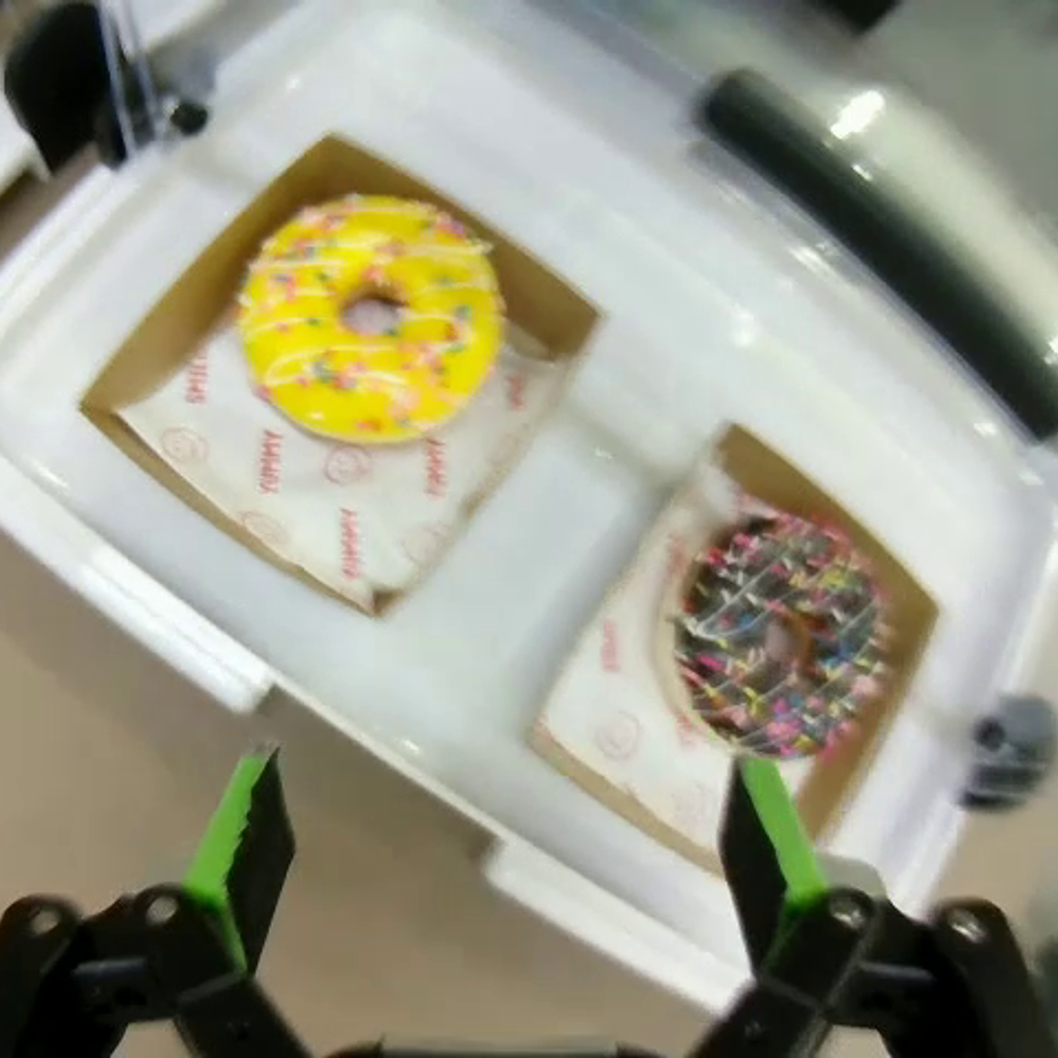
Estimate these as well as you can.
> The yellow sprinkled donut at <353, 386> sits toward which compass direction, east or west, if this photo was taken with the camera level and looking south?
East
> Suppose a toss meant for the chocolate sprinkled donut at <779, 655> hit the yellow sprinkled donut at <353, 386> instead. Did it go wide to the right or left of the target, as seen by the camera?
Left
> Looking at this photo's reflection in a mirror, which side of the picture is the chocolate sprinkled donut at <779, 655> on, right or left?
Left
